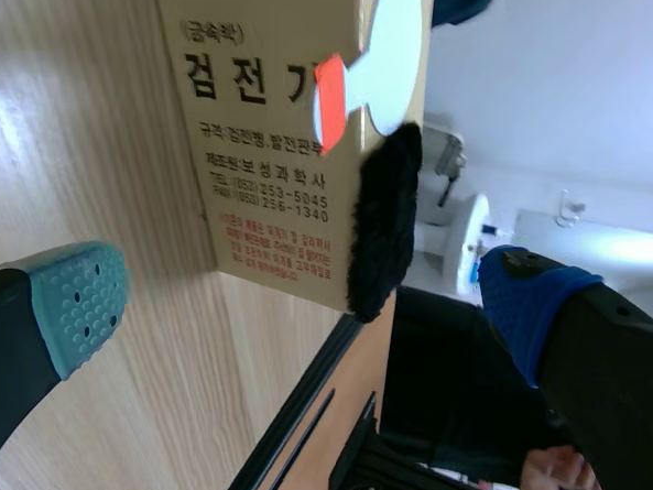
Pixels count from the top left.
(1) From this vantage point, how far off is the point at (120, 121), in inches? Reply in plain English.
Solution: The depth of the point at (120, 121) is 7.9 inches.
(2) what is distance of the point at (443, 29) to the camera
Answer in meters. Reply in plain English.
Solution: The depth of the point at (443, 29) is 1.544 meters.
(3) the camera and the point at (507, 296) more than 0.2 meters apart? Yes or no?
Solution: No.
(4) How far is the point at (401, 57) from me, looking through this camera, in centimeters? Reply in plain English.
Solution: From where the picture was taken, the point at (401, 57) is about 20.7 centimeters away.
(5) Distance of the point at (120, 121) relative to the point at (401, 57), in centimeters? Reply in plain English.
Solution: The distance from the point at (401, 57) to the point at (120, 121) is 13.5 centimeters.
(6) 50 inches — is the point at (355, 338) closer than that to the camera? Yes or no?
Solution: Yes.
